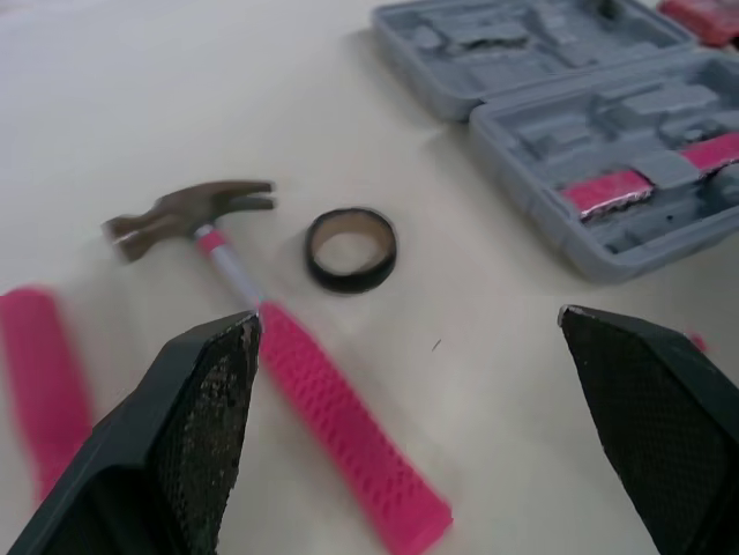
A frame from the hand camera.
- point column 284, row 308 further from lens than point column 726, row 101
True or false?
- False
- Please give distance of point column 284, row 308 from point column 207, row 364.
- Around 10.5 centimeters
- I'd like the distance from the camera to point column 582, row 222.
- Around 19.5 centimeters
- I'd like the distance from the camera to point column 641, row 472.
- Around 7.4 centimeters
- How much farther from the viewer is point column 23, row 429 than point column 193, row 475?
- Around 6.6 centimeters
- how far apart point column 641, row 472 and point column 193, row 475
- Around 7.1 centimeters
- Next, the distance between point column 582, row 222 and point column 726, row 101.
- Around 16.4 centimeters
